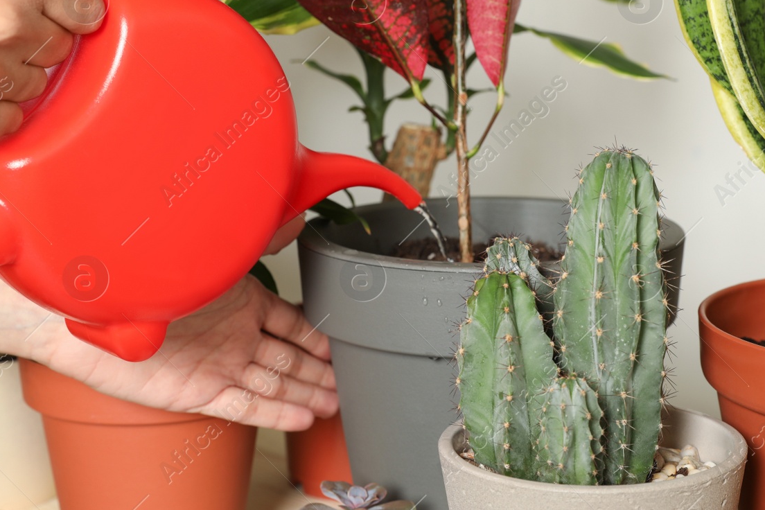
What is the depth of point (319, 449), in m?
0.751
